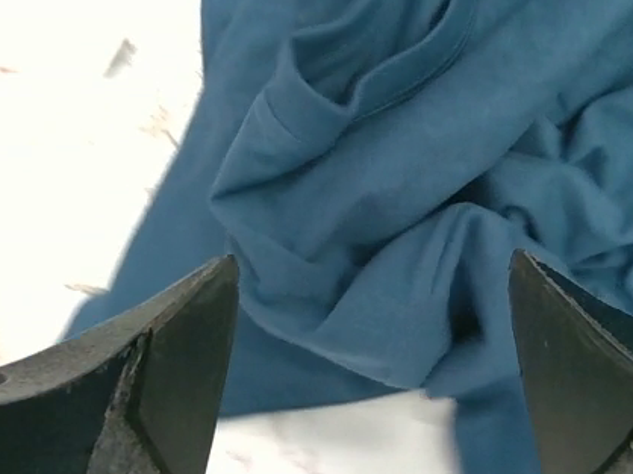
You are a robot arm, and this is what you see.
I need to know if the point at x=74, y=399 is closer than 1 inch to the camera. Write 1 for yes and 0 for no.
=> 0
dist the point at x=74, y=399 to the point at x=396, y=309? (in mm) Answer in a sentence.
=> The segment joining the point at x=74, y=399 and the point at x=396, y=309 has a length of 156 millimetres.
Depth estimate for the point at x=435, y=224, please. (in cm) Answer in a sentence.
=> The point at x=435, y=224 lies at roughly 22.3 centimetres from the camera.
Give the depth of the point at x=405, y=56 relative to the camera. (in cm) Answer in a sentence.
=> In this image, the depth of the point at x=405, y=56 is roughly 23.5 centimetres.
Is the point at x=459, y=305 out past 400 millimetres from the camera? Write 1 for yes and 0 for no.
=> 0
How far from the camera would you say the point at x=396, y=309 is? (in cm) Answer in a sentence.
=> The camera is separated from the point at x=396, y=309 by 22.0 centimetres.
